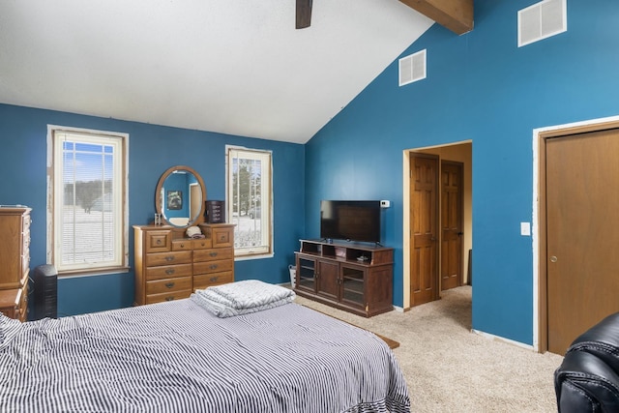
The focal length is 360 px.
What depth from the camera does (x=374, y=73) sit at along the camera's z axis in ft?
15.5

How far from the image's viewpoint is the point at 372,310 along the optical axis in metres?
4.31

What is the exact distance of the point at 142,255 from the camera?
13.7 ft

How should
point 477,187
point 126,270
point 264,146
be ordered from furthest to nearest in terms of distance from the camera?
point 264,146, point 126,270, point 477,187

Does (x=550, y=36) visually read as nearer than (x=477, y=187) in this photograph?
Yes

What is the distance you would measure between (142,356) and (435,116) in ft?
12.3

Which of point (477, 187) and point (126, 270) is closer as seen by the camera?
point (477, 187)

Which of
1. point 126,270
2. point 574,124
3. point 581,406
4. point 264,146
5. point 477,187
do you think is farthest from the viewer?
point 264,146

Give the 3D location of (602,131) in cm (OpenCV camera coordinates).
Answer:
(237, -61, 288)

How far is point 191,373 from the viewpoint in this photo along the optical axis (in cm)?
143

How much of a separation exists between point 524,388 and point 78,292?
455cm

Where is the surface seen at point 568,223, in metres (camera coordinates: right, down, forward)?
(2.25, 0.15, 3.09)

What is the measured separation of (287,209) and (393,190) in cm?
198

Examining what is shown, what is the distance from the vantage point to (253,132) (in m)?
5.40

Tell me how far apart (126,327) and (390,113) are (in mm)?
3826

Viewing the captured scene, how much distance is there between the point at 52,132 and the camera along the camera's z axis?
401 cm

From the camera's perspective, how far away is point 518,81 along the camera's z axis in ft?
11.0

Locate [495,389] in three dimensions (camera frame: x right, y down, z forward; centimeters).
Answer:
(133, 130, 254)

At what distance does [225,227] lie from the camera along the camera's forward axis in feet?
15.7

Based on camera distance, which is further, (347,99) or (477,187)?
(347,99)

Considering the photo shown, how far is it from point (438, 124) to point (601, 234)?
1.88 m

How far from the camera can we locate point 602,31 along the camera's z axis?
2.85m

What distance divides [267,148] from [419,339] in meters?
3.59
